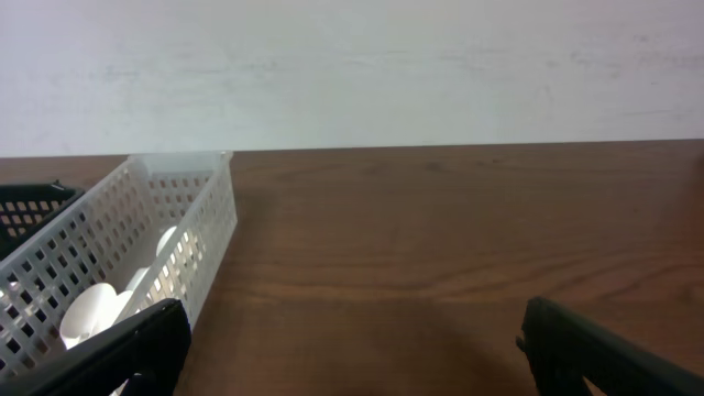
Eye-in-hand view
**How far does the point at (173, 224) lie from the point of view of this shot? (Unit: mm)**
431 mm or so.

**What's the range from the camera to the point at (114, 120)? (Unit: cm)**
About 60.4 cm from the camera.

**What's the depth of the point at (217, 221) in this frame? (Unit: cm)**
36.0 cm or so.

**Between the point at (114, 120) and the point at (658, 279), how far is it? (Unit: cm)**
~76.3 cm

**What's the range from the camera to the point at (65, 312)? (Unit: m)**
The depth is 0.297 m.

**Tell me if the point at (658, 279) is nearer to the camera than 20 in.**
yes

